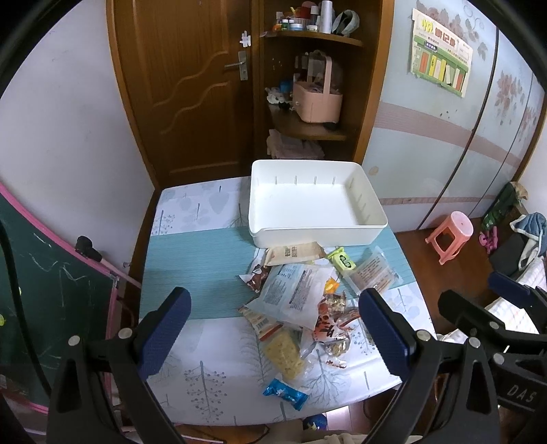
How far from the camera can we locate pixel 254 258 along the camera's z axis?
47.3 centimetres

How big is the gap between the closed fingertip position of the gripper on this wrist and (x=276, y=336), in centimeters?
25.6

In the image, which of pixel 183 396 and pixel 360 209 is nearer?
pixel 183 396

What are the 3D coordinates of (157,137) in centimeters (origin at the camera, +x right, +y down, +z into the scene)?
(-79.0, -65.3, 119.1)

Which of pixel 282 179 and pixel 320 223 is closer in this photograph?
pixel 320 223

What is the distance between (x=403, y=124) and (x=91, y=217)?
149.3 centimetres

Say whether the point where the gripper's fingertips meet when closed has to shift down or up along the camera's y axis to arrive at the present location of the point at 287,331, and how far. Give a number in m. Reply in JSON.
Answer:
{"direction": "down", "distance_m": 0.139}

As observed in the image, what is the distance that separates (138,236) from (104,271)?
80.3cm

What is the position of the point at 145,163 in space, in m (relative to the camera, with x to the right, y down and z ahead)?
(-0.939, -0.510, 1.300)

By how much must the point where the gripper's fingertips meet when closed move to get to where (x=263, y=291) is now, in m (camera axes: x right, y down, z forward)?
(-0.015, 0.072, 0.238)

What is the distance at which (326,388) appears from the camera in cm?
29.9

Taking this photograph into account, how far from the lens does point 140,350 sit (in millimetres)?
58

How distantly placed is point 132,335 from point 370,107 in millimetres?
825

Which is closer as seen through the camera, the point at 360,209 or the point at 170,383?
the point at 170,383

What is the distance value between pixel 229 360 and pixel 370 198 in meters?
0.497

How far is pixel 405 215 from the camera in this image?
118.5cm

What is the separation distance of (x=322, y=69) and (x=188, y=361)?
1000 millimetres

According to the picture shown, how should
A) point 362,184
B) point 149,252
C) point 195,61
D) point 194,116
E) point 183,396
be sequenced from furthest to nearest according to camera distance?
point 194,116 > point 195,61 > point 362,184 > point 149,252 > point 183,396

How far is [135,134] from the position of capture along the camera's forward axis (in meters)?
1.101

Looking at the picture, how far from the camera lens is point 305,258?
1.381 feet

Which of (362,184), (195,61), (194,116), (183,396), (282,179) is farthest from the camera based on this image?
(194,116)

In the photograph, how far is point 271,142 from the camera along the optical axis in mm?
1174

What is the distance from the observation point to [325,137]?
768mm

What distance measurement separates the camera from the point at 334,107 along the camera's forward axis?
29.61 inches

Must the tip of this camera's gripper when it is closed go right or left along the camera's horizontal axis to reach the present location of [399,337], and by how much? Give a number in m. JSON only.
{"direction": "right", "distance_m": 0.052}

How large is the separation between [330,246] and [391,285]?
0.590 feet

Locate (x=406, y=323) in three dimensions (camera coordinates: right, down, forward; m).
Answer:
(0.059, 0.040, 0.073)
